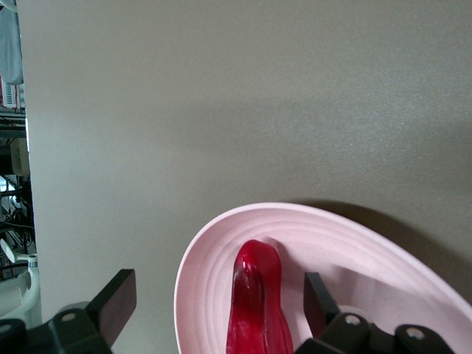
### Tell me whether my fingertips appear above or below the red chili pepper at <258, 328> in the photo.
above

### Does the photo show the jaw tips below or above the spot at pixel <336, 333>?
above

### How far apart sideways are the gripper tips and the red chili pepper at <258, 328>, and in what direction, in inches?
0.8 in to the right

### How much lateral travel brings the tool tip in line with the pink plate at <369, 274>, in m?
0.073 m to the right

